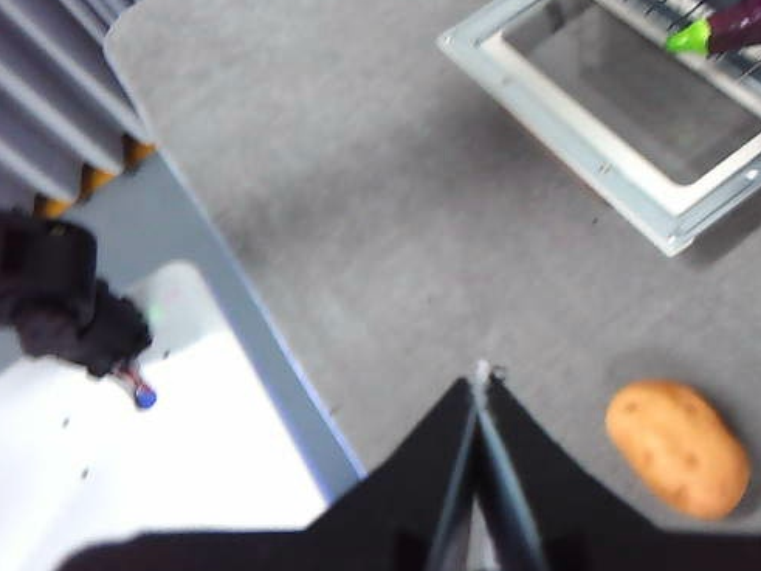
For the potato, the width is 60 mm.
